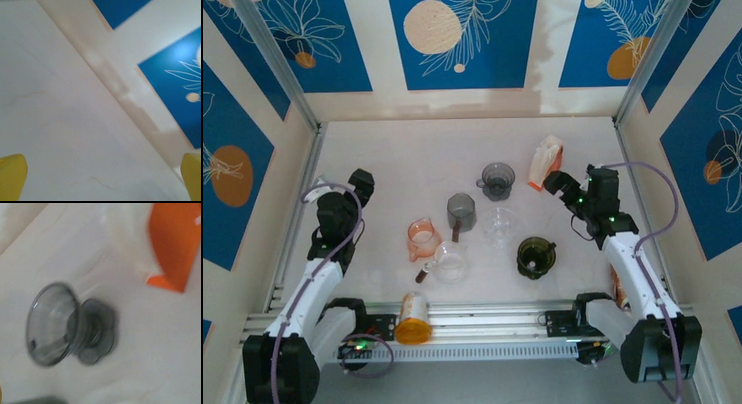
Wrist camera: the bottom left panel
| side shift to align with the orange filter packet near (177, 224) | Right: 6.2 cm |
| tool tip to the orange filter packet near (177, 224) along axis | 17.9 cm |
